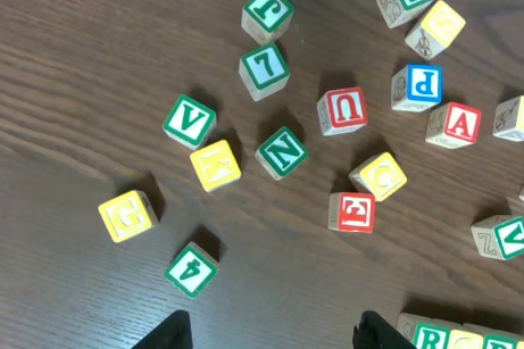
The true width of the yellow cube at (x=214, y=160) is 1 inch.
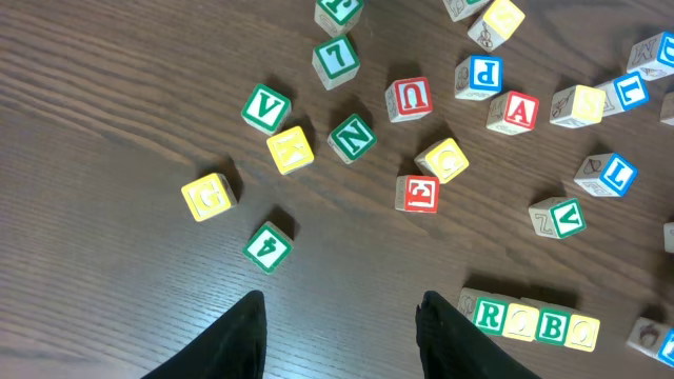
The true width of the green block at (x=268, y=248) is 1 inch.
